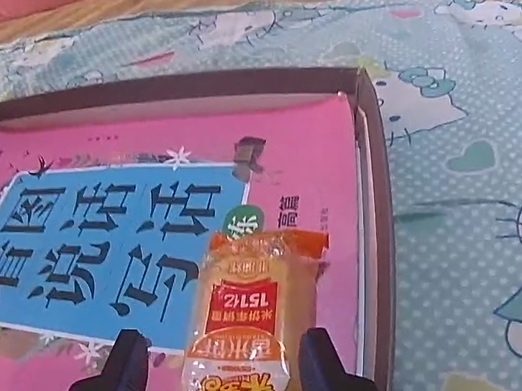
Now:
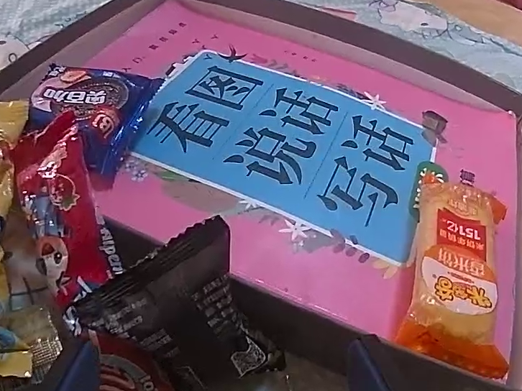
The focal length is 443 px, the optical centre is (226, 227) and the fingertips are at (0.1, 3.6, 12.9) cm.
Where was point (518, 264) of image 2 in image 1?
[360, 294]
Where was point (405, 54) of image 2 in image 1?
[203, 86]
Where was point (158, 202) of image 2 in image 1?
out of view
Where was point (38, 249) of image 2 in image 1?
out of view
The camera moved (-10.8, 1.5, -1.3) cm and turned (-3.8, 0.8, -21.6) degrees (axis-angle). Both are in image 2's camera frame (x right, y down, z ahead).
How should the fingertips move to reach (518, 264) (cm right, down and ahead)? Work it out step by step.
In image 1: (360, 294)
Lens distortion: too large to triangulate
Depth by eye ≈ 19.2 cm
Right of the camera ≈ 15.0 cm
Down from the camera ≈ 1.9 cm
From the fingertips = (right, down, depth) - fingertips = (15.0, 1.9, 19.2) - (0.1, 3.6, 12.9) = (14.9, -1.7, 6.3) cm
Is that point where the fingertips would close? no
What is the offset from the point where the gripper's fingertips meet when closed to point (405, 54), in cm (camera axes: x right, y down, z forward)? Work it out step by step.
In image 1: (203, 86)
Lens distortion: too large to triangulate
Depth by eye ≈ 28.0 cm
Right of the camera ≈ 12.8 cm
Down from the camera ≈ -12.4 cm
From the fingertips = (right, down, depth) - fingertips = (12.8, -12.4, 28.0) - (0.1, 3.6, 12.9) = (12.7, -16.0, 15.1) cm
Is that point where the fingertips would close? no
